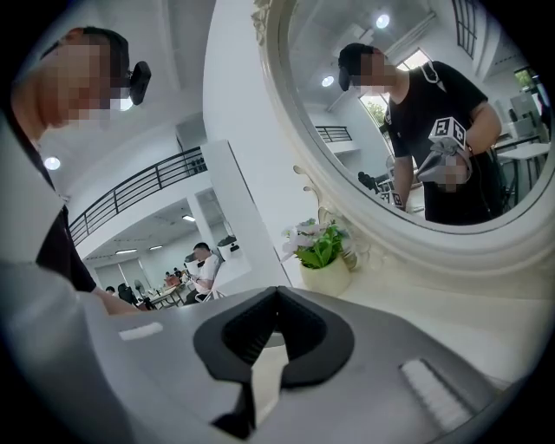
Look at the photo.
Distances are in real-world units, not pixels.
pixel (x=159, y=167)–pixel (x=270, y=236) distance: 148.7 inches
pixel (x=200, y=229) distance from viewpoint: 109.9 inches
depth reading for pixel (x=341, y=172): 9.9 inches
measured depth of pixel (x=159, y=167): 103.9 inches
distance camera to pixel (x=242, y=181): 41.6 inches
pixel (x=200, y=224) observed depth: 110.3 inches
